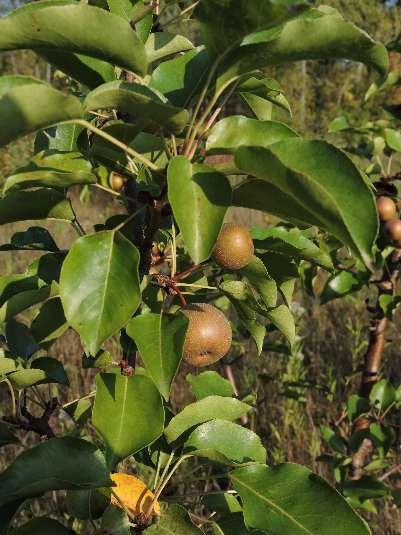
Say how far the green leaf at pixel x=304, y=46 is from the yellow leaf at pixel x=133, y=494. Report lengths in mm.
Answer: 242 millimeters
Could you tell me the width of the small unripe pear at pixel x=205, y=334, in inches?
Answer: 1.3 inches
